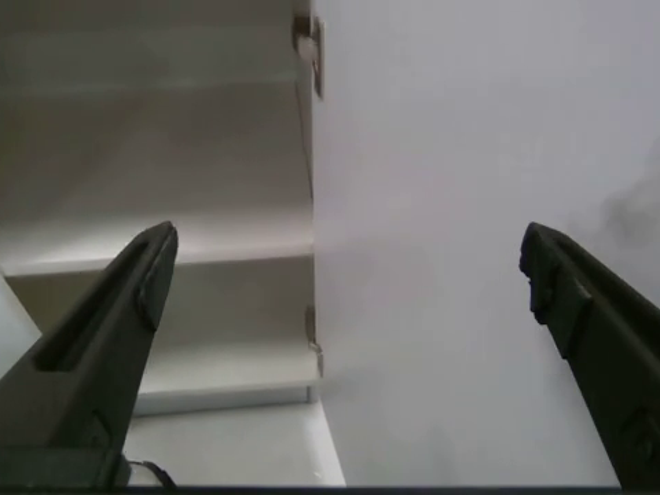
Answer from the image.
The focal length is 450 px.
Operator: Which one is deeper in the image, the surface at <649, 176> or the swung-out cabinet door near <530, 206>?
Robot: swung-out cabinet door near <530, 206>
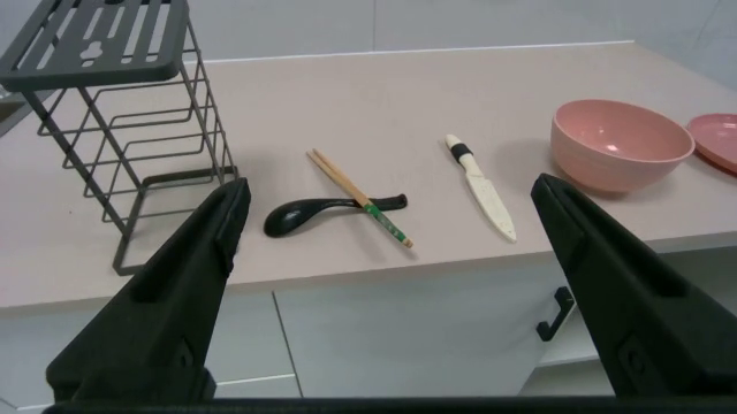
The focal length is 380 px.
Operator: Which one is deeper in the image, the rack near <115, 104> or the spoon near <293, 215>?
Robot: rack
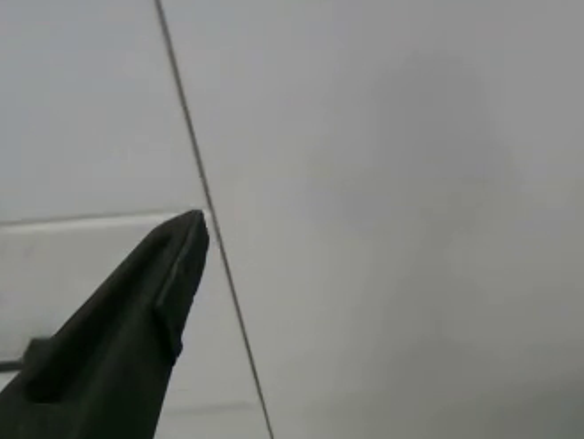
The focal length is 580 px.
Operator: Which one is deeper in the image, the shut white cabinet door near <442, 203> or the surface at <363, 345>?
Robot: surface at <363, 345>
